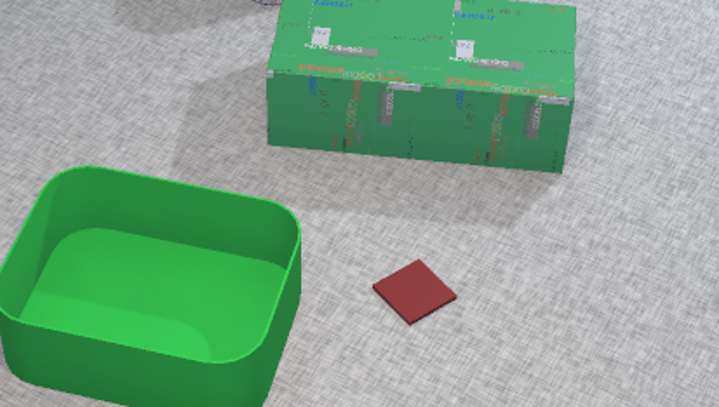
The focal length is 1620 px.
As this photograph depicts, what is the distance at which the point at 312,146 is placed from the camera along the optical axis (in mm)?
1411

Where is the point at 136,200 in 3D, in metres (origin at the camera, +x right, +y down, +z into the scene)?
(-0.180, -0.002, 1.305)

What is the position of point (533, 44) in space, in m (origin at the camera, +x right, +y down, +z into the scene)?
(0.148, -0.136, 1.385)

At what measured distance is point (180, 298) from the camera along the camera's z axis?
129.0cm

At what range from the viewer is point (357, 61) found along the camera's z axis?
136.3 cm

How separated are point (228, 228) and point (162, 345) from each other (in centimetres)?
11.1

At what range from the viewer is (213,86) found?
4.813ft

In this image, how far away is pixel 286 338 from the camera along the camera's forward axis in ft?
4.146

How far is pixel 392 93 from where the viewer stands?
135.5 cm

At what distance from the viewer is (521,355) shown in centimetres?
126.6

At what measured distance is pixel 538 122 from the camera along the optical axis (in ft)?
4.469
